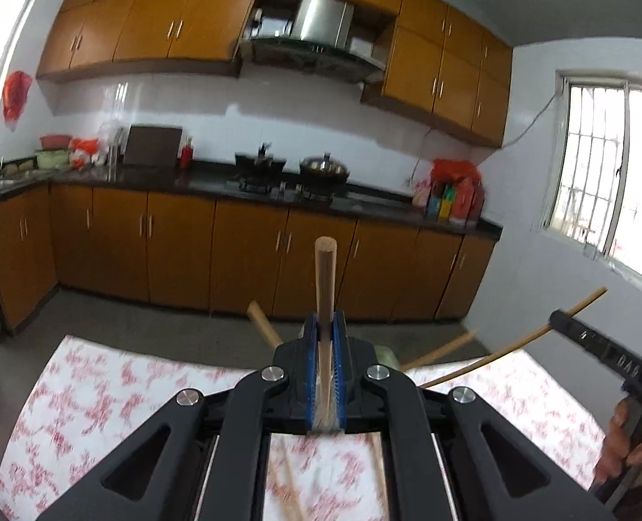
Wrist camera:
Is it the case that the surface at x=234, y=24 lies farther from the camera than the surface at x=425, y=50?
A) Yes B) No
B
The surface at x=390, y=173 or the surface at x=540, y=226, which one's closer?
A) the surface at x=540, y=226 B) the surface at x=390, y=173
A
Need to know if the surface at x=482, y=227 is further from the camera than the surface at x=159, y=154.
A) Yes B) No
A
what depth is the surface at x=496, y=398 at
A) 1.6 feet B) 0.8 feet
A
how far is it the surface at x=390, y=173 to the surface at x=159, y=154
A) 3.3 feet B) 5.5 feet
B
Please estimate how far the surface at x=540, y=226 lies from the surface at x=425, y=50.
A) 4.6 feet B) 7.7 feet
A
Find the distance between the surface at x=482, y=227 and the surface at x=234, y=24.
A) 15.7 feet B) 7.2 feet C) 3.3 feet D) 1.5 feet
B
